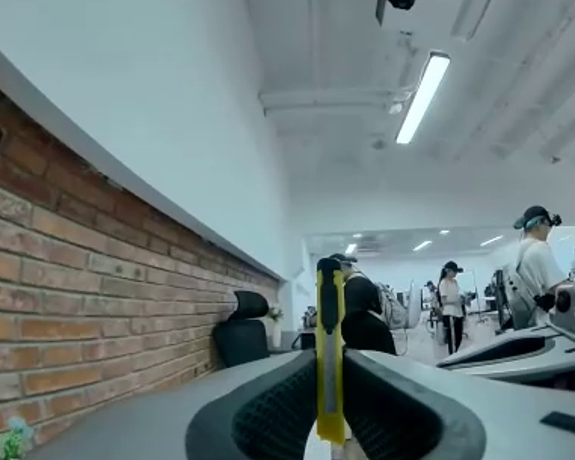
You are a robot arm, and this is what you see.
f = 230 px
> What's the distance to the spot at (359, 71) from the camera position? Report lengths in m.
2.163 metres
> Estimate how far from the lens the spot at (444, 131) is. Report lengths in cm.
294.6 centimetres
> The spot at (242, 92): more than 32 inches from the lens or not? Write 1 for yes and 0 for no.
1
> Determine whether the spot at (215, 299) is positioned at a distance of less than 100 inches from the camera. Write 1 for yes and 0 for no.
1
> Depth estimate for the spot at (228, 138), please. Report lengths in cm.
132.2 centimetres
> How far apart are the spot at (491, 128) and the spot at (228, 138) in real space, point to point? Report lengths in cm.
401.3 centimetres
